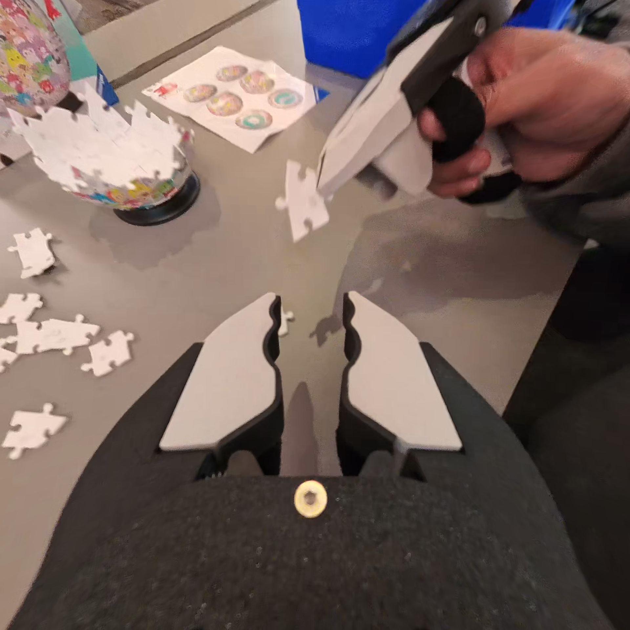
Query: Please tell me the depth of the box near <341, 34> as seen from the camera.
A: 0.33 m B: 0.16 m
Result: A
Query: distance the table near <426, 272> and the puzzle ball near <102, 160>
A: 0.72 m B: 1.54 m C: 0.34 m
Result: C
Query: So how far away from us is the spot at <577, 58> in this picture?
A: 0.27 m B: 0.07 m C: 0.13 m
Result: C
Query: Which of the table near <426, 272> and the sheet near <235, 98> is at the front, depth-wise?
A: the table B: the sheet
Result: A
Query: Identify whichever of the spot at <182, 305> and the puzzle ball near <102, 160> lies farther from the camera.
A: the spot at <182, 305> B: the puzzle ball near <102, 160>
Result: B
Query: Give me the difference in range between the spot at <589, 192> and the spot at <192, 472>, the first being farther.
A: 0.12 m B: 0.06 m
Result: A
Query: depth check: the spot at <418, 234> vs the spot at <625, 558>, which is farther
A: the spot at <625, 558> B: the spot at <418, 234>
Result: B
